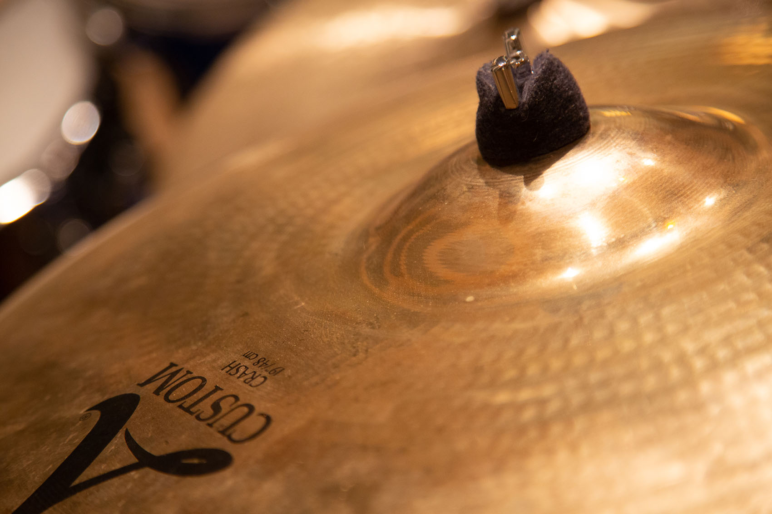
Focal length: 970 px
Checking: how far is the black felt washer from my camera right now? (in cm) 31.6
Quick check: the black felt washer wider than 7.2 cm? no
